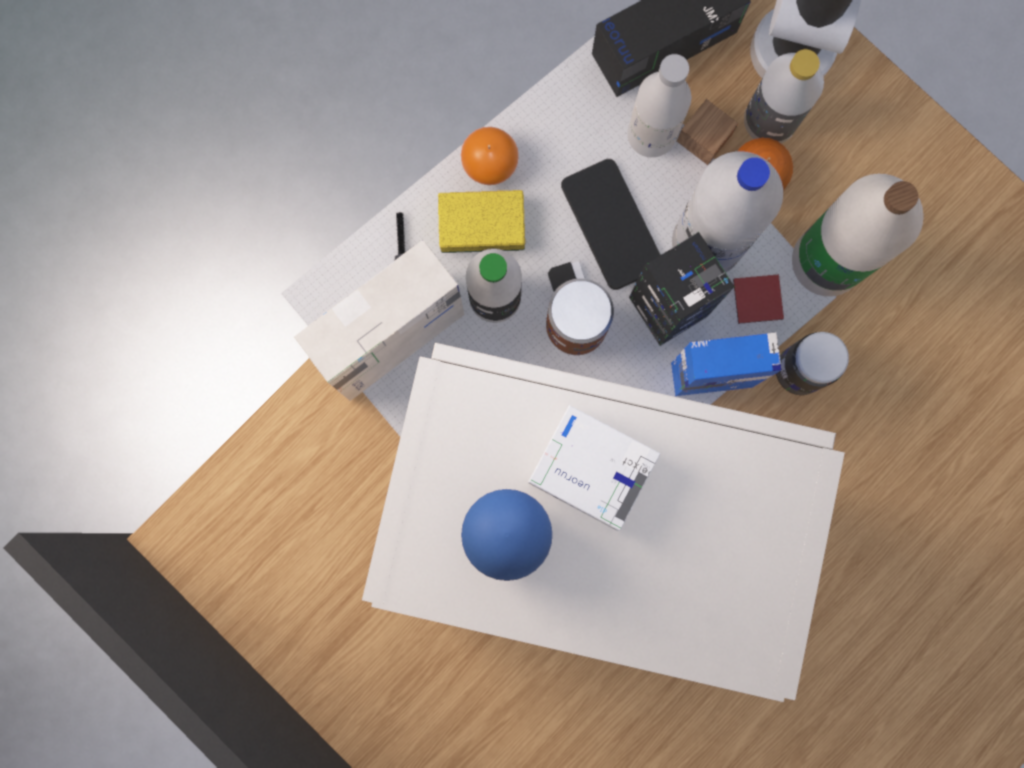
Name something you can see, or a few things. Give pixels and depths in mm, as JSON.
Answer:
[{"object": "jar", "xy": [812, 363], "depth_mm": 1475}, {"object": "plug", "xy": [564, 274], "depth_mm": 1599}]

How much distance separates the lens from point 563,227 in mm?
1616

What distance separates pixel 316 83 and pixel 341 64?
5.9cm

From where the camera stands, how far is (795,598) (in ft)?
3.595

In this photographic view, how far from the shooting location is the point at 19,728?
7.723 ft

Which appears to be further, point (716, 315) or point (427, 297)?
point (716, 315)

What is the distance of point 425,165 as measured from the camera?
2.469 meters

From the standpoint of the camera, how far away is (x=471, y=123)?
8.131ft

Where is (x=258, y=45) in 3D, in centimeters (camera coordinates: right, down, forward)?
(-47.5, -63.5, 249.5)

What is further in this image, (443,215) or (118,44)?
(118,44)

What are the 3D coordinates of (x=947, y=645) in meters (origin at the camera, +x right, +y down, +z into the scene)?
(0.511, 0.307, 1.561)

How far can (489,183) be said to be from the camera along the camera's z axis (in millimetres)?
1585

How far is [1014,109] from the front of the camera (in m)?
2.482

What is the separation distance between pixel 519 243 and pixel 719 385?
29.0 centimetres

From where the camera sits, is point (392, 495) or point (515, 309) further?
point (515, 309)

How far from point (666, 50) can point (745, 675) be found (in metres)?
0.781

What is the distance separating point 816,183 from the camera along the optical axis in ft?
5.326

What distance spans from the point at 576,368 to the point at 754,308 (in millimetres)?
226
